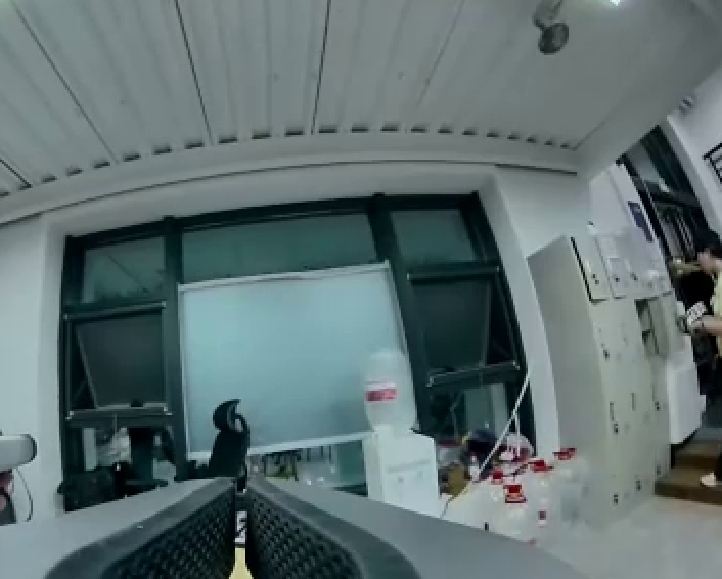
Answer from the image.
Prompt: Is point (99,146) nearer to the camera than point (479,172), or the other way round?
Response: point (99,146)

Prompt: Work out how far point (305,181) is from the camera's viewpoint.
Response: 218 centimeters

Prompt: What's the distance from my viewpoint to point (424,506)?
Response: 141 centimeters

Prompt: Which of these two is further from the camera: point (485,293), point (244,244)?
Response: point (485,293)

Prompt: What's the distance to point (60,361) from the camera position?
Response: 145 centimeters

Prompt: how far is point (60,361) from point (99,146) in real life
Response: 159 centimeters

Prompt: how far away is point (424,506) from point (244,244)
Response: 211 centimeters

